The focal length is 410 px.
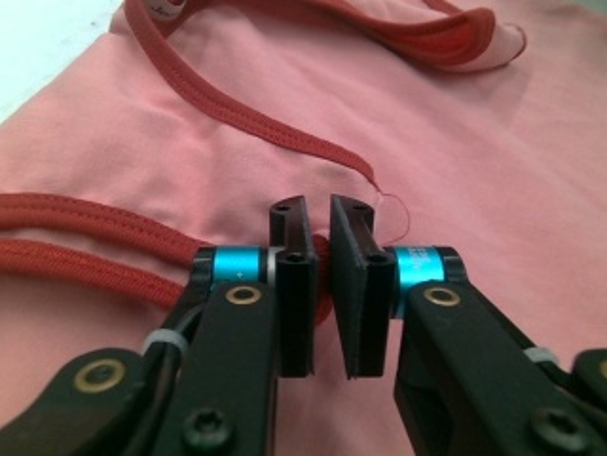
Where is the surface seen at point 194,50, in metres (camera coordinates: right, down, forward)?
(-0.048, -0.077, 0.176)

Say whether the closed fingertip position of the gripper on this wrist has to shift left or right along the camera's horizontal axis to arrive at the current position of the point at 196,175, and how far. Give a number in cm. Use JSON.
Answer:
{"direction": "left", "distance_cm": 3.9}

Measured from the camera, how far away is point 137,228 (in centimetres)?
10.1

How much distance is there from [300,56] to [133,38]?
72 mm

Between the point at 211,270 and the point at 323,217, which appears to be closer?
the point at 211,270

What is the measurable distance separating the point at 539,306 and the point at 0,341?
15.1cm

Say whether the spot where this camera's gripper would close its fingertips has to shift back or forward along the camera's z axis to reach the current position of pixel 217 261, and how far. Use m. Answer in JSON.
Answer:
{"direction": "back", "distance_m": 0.027}

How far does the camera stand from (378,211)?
0.455ft

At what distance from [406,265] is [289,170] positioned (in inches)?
2.44

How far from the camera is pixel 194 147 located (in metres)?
0.140

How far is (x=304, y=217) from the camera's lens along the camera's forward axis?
0.325 feet

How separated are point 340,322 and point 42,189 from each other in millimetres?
91

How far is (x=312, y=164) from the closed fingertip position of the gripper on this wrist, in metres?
0.038

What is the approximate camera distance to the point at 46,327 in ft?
0.299

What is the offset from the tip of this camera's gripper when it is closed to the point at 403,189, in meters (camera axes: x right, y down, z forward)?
(0.033, -0.021, 0.041)

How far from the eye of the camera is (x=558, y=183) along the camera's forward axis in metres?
0.169

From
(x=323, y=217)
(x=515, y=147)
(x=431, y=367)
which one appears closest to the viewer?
(x=431, y=367)

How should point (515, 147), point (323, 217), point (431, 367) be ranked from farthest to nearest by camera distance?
point (515, 147), point (323, 217), point (431, 367)

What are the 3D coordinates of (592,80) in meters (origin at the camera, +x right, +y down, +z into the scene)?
(0.140, -0.072, 0.207)

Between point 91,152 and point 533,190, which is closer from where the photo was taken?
point 91,152

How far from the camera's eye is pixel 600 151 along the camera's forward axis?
18.2 centimetres

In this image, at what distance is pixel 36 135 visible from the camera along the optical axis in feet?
0.417

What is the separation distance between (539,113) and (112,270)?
0.189 m

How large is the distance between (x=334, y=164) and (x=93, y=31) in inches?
5.39

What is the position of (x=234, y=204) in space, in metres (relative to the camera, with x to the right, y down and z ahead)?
(-0.021, -0.007, 0.121)

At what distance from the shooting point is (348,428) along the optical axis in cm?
10.5
